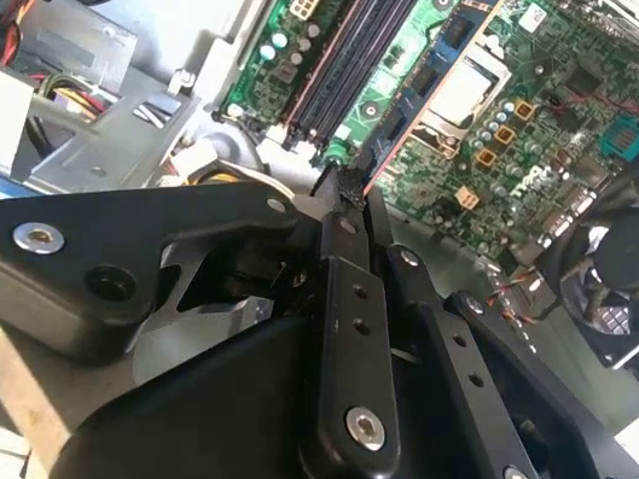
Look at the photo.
**how far is the spot at column 494, row 101 from the spot at column 402, row 103 in real life
Report lengths in centimetres. Format: JSON**
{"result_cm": 16.8}

**Please tell me the depth of the spot at column 431, row 468 as seen from the camera. Report lengths in centimetres. Format: JSON**
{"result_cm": 7.1}

**What's the depth to the spot at column 402, row 103, in centimetres? Format: JSON**
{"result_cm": 15.5}

**Which one is closer to the lens, the spot at column 494, row 101 or the spot at column 156, row 239, in this image? Format: JSON**
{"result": "spot at column 156, row 239"}

**Would the spot at column 635, row 4 be more than 10 cm from the camera in this shot? Format: JSON**
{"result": true}

**Which one is less deep in the scene, the spot at column 489, row 146 or the spot at column 593, row 3? Format: JSON**
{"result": "spot at column 593, row 3"}

**Say how far the spot at column 489, row 146 is from the spot at column 156, row 239. Report lengths in centimetres. Format: JSON**
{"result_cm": 27.4}

**Taking depth into account, what's the distance between the spot at column 635, row 4 and the spot at column 431, row 468, in centimetres? Format: JSON**
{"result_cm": 22.8}

